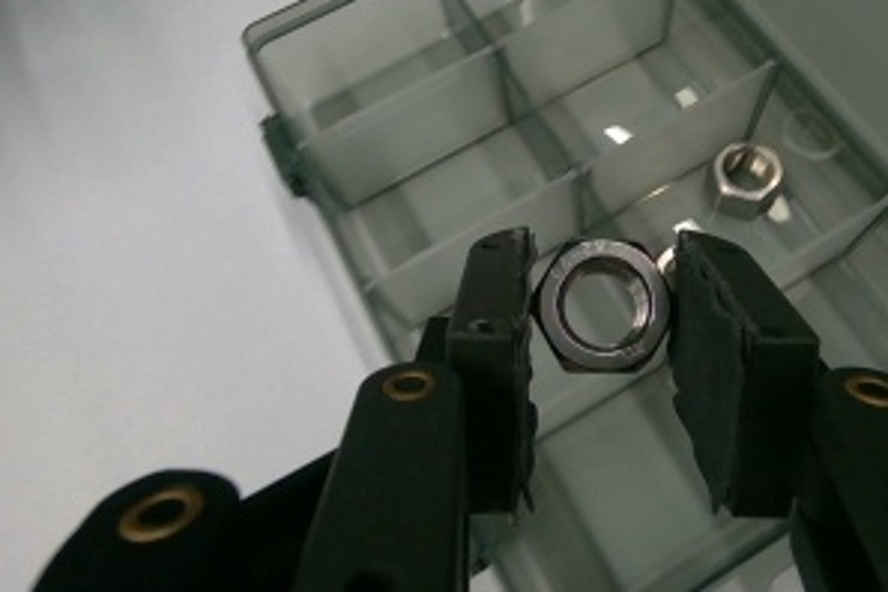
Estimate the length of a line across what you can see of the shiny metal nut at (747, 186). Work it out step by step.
Real span ~ 2.3 cm
Endpoints: (747, 145), (747, 216)
Span in the image = 216 - 145 = 71 px
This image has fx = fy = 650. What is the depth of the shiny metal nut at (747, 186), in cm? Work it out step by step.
Distance from the camera = focal length * real span / span in the image = 650 * 2.3 / 71 = 21.1 cm
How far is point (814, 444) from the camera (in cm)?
6.7
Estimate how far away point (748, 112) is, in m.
0.196
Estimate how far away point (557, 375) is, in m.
0.191
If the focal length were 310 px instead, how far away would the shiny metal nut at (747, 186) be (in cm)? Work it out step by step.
Distance from the camera = focal length * real span / span in the image = 310 * 2.3 / 71 = 10.0 cm
